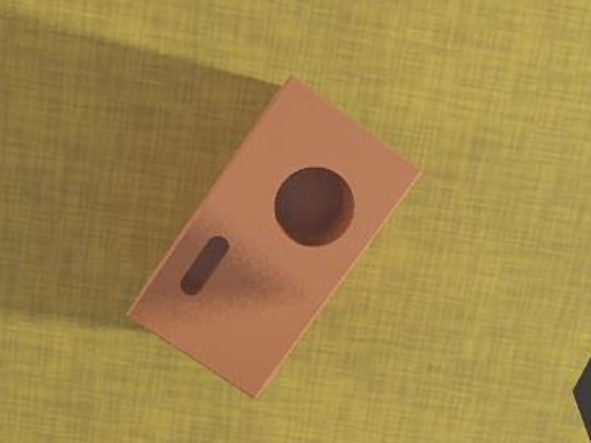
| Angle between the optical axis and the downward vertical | 9 degrees |
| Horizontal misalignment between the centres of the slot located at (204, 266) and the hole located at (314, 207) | 2.6 centimeters |
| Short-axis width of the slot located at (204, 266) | 0.5 centimeters |
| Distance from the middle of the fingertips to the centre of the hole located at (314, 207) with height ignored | 2.4 centimeters |
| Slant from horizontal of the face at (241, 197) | 0 degrees |
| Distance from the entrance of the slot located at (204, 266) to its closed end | 0.6 centimeters |
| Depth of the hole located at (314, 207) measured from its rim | 1.7 centimeters |
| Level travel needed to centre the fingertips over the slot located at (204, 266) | 1.7 centimeters |
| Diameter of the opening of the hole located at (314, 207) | 1.7 centimeters |
